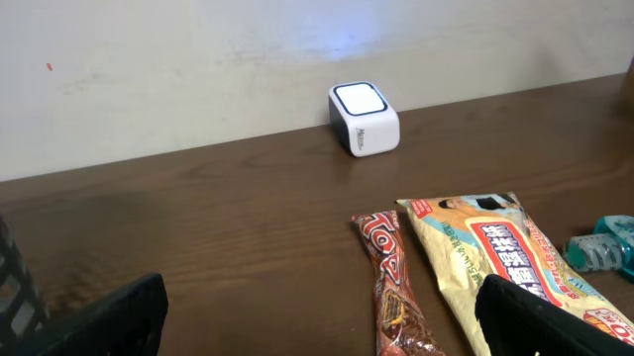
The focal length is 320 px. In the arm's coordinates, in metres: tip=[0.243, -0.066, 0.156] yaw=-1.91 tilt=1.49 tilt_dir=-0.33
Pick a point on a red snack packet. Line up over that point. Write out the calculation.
Red snack packet: at (406, 337)
Where the gripper would land: below the picture
Offset right in the picture ≈ 0.057 m
Offset up in the picture ≈ 0.077 m
Picture right, in the arm's axes = (cos(yaw), sin(yaw)) = (cos(-1.91), sin(-1.91)) = (-0.333, -0.943)
Picture up, in the arm's axes = (-sin(yaw), cos(yaw)) = (0.943, -0.333)
Move = offset right × picture right + offset up × picture up = 0.057 × (-0.333, -0.943) + 0.077 × (0.943, -0.333) = (0.054, -0.079) m
Goal = tip + move = (0.243, -0.066) + (0.054, -0.079) = (0.297, -0.145) m
Length of the move = √(0.054² + (-0.079)²) = 0.096 m
Already lined up (within 0.02 m)? 0.096 ≥ 0.02, so no
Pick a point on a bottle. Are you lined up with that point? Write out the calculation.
Bottle: at (599, 251)
Where the gripper would land: below the picture
Offset right in the picture ≈ 0.244 m
Offset up in the picture ≈ 0.149 m
Picture right, in the arm's axes = (cos(yaw), sin(yaw)) = (cos(-1.91), sin(-1.91)) = (-0.333, -0.943)
Picture up, in the arm's axes = (-sin(yaw), cos(yaw)) = (0.943, -0.333)
Move = offset right × picture right + offset up × picture up = 0.244 × (-0.333, -0.943) + 0.149 × (0.943, -0.333) = (0.059, -0.280) m
Goal = tip + move = (0.243, -0.066) + (0.059, -0.280) = (0.302, -0.346) m
Length of the move = √(0.059² + (-0.280)²) = 0.286 m
Lined up (within 0.02 m)? 0.286 ≥ 0.02, so no
